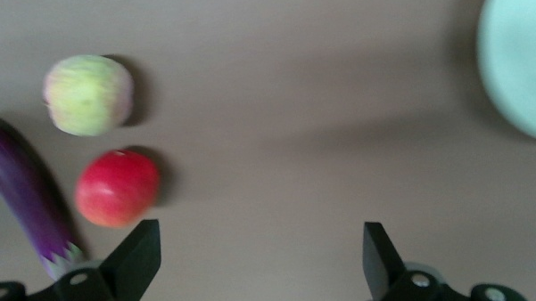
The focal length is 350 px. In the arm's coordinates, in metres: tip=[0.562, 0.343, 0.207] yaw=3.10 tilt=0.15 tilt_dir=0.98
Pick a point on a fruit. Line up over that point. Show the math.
Fruit: at (87, 89)
Where the gripper would land: (290, 114)
Gap right in the picture ≈ -0.177 m
Gap up in the picture ≈ 0.040 m
Picture right, in the arm's axes = (cos(yaw), sin(yaw)) = (cos(3.10), sin(3.10)) = (-0.999, 0.042)
Picture up, in the arm's axes = (-sin(yaw), cos(yaw)) = (-0.042, -0.999)
Move = gap right · picture right + gap up · picture up = -0.177 · (-0.999, 0.042) + 0.040 · (-0.042, -0.999) = (0.175, -0.047) m
New position = tip + move = (0.562, 0.343) + (0.175, -0.047) = (0.737, 0.296) m
Distance to move = √(0.175² + (-0.047)²) = 0.181 m
Lined up before moving (within 0.02 m)? 0.181 ≥ 0.02, so no
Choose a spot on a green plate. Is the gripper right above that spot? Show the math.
Green plate: at (523, 34)
Where the gripper would land: (290, 114)
Gap right in the picture ≈ 0.221 m
Gap up in the picture ≈ 0.082 m
Picture right, in the arm's axes = (cos(yaw), sin(yaw)) = (cos(3.10), sin(3.10)) = (-0.999, 0.042)
Picture up, in the arm's axes = (-sin(yaw), cos(yaw)) = (-0.042, -0.999)
Move = gap right · picture right + gap up · picture up = 0.221 · (-0.999, 0.042) + 0.082 · (-0.042, -0.999) = (-0.224, -0.073) m
New position = tip + move = (0.562, 0.343) + (-0.224, -0.073) = (0.338, 0.270) m
Distance to move = √((-0.224)² + (-0.073)²) = 0.236 m
Lined up (within 0.02 m)? 0.236 ≥ 0.02, so no
